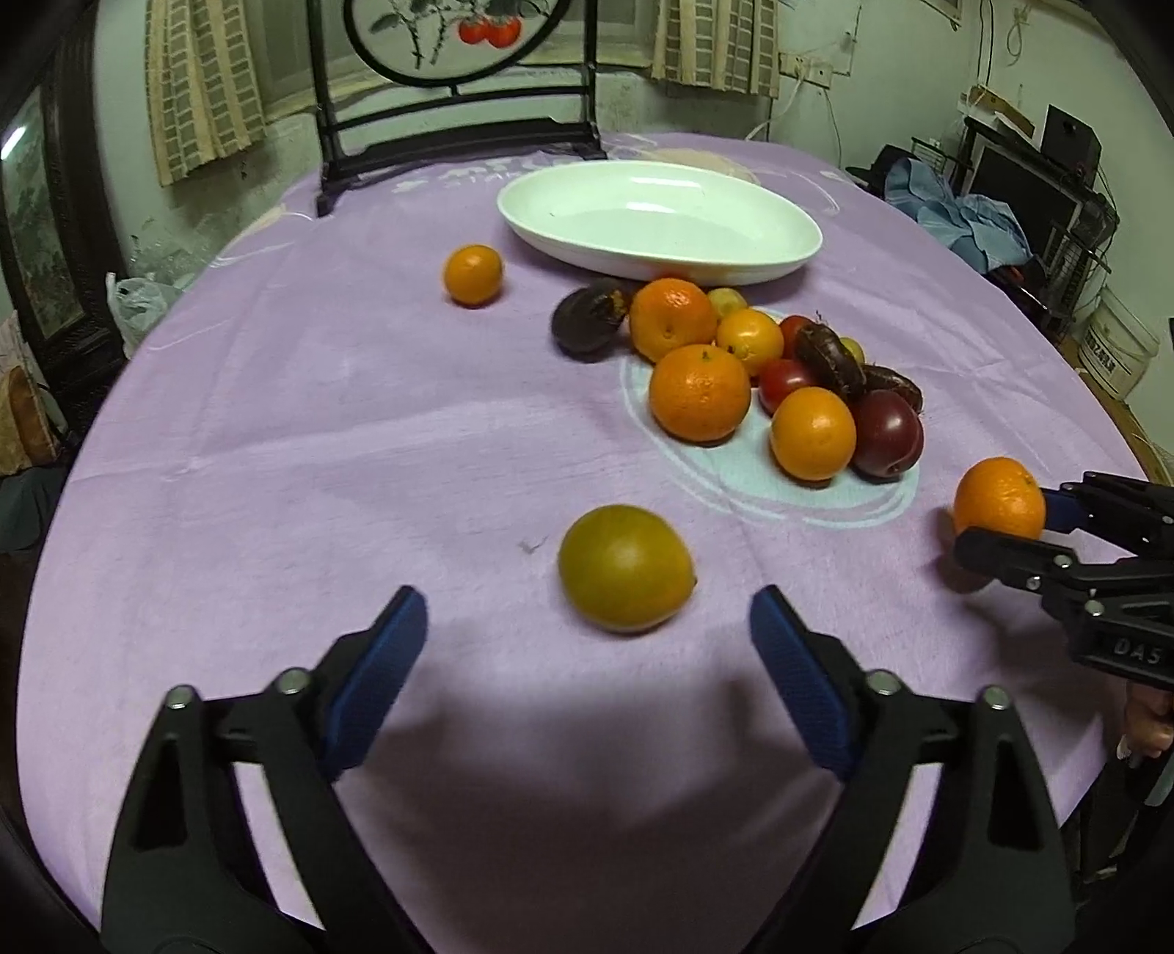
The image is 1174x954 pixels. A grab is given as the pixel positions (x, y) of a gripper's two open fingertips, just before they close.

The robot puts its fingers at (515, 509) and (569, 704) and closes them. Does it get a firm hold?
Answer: No

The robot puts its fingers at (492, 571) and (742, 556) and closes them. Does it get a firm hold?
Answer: Yes

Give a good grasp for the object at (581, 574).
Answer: [[528, 557], [720, 602]]

